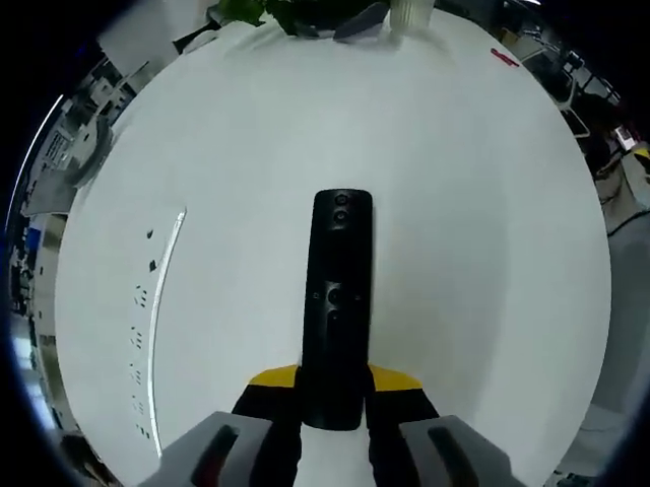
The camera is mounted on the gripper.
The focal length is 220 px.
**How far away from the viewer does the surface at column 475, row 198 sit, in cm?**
14.7cm

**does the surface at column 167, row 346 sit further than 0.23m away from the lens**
no

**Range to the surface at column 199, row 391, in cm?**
12.6cm

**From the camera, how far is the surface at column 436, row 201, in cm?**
14.8cm

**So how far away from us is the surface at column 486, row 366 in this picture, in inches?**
4.7in

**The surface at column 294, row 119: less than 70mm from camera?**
no

